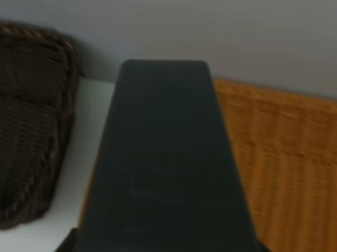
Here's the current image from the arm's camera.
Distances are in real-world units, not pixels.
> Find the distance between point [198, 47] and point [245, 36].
roughly 48 millimetres
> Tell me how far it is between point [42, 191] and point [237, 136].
roughly 206 millimetres
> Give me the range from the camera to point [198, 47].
roughly 411 millimetres
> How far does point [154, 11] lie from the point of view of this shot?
roughly 377 millimetres
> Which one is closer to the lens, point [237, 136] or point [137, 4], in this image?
point [137, 4]
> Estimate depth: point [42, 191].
roughly 392 millimetres
